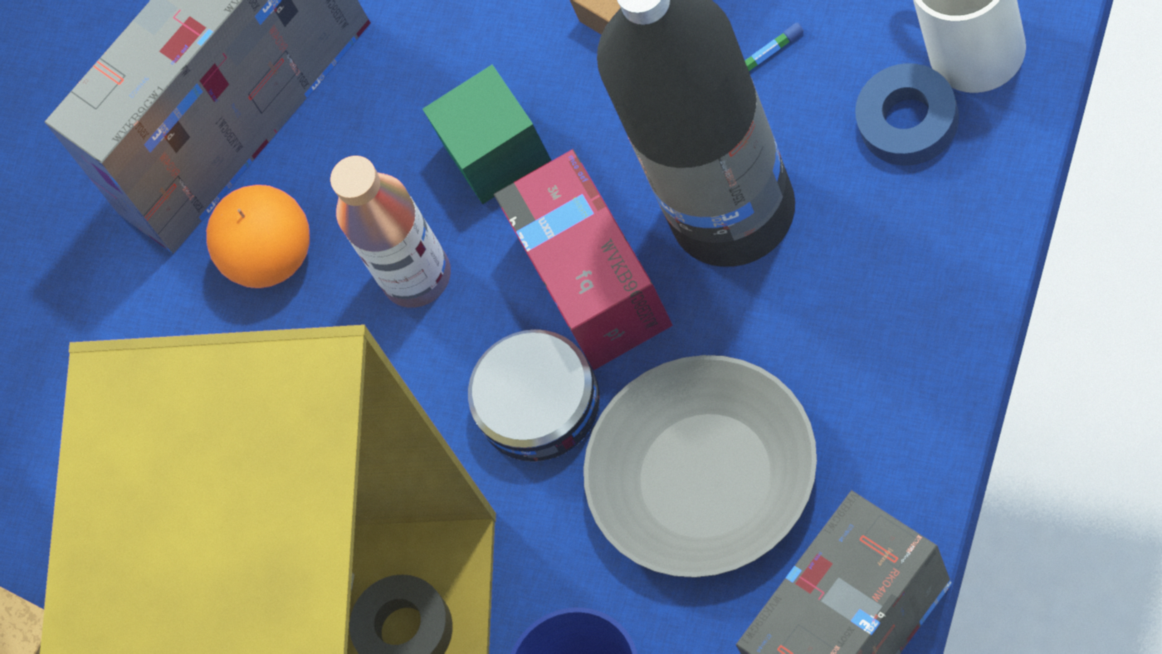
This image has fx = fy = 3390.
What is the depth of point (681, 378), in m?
2.259
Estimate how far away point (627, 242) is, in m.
2.249
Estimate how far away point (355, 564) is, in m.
2.271
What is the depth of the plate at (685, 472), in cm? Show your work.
Real span ≈ 15.4 cm
Edge pixels: (593, 515), (806, 416)
Span in pixels = sqrt((806 - 593)^2 + (515 - 416)^2) = 235 px
Distance from the camera = focal length * real span / span in pixels = 3390 * 15.4 / 235 = 222.2 cm
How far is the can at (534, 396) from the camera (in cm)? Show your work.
Real span ≈ 8.9 cm
Edge pixels: (498, 341), (570, 449)
Span in pixels = sqrt((570 - 498)^2 + (449 - 341)^2) = 130 px
Distance from the camera = focal length * real span / span in pixels = 3390 * 8.9 / 130 = 232.1 cm
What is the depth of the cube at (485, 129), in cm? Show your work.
Real span ≈ 7.8 cm
Edge pixels: (457, 86), (517, 180)
Span in pixels = sqrt((517 - 457)^2 + (180 - 86)^2) = 112 px
Distance from the camera = focal length * real span / span in pixels = 3390 * 7.8 / 112 = 236.1 cm
